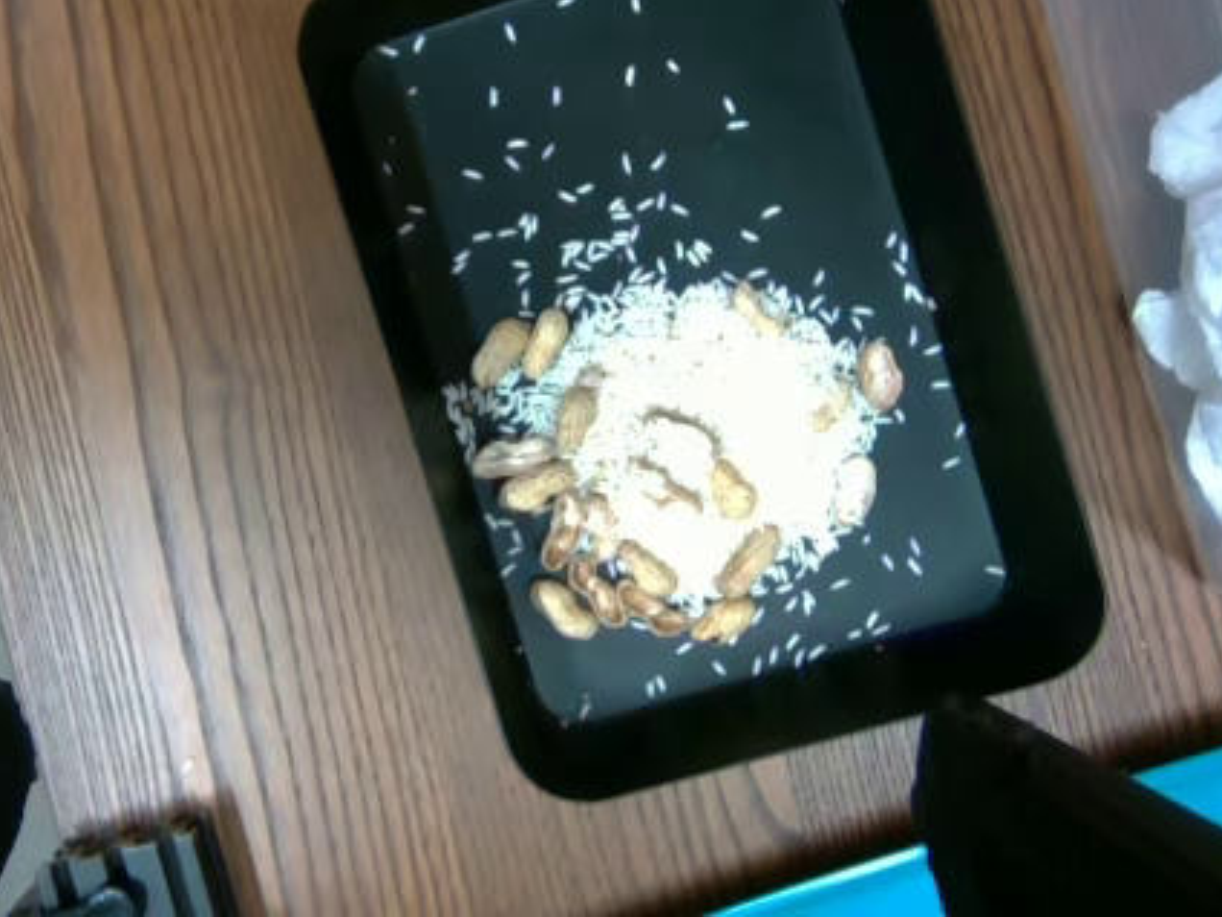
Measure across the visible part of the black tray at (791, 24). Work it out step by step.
Actual size ≈ 19.2 cm
Opposite edges: (408, 407), (994, 232)
Size in pixels = √((994 - 408)² + (407 - 232)²) = 612 px
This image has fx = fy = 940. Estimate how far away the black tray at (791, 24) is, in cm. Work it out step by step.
Distance = focal length × actual size / size in pixels = 940 × 19.2 / 612 = 29.5 cm
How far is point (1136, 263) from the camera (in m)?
0.306
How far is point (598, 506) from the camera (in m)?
0.319
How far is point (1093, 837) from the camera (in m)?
0.070
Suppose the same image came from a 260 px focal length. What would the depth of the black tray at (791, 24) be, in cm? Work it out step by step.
Distance = focal length × actual size / size in pixels = 260 × 19.2 / 612 = 8.2 cm
